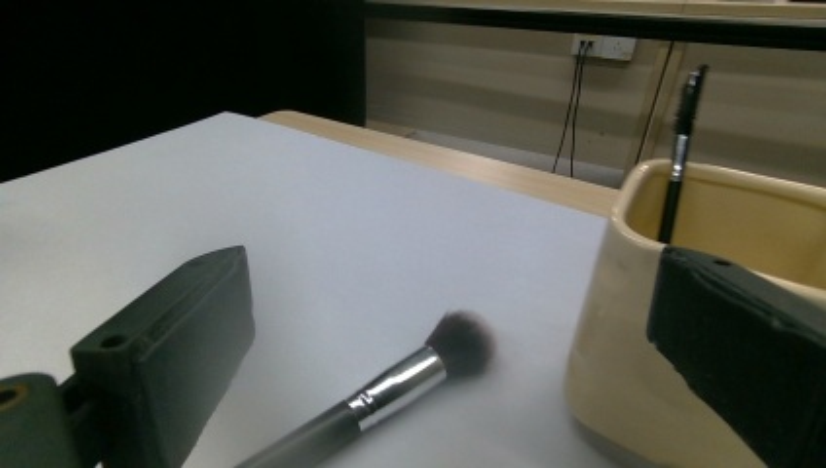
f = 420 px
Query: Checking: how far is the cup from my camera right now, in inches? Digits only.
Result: 7.2
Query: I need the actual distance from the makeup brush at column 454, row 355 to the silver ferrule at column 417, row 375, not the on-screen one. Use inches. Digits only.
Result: 0.9
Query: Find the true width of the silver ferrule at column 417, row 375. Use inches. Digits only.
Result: 0.7
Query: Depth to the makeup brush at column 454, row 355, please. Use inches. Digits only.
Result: 8.5
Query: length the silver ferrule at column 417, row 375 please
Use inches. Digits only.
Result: 1.9
